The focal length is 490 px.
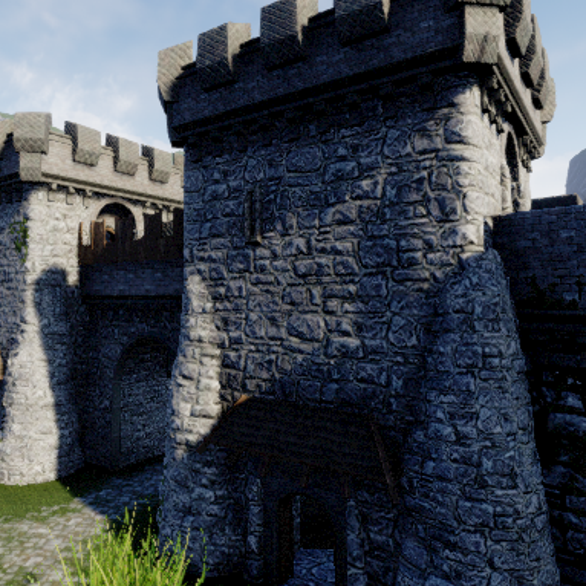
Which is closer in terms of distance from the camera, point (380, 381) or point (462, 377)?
point (462, 377)

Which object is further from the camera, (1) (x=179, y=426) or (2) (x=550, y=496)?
(1) (x=179, y=426)

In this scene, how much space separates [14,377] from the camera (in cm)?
2227

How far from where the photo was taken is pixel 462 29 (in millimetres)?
11426

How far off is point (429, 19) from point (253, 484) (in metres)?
13.8

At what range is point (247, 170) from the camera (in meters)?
15.6

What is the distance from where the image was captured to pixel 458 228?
479 inches

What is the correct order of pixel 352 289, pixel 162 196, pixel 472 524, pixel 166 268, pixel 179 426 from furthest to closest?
1. pixel 162 196
2. pixel 166 268
3. pixel 179 426
4. pixel 352 289
5. pixel 472 524

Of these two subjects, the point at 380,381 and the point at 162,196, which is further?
the point at 162,196

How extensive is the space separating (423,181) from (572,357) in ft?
18.3

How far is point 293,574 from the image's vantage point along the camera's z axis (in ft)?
50.6

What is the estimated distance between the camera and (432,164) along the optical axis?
12.5 meters

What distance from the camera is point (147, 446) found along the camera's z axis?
84.2 ft

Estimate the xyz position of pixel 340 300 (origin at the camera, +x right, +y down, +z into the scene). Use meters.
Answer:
(1.29, 0.16, 13.86)

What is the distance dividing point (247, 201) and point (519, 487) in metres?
10.3

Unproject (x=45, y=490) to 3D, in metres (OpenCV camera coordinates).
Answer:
(-10.84, 8.53, 21.38)

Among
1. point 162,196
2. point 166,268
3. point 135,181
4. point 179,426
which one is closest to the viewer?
point 179,426

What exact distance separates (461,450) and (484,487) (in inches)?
32.3

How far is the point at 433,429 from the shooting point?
1208cm

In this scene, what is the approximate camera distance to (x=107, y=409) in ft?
79.6

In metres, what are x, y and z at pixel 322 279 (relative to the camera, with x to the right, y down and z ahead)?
(0.80, -0.44, 14.15)

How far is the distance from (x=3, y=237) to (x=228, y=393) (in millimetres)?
15984

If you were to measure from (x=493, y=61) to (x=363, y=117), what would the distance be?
3391 mm
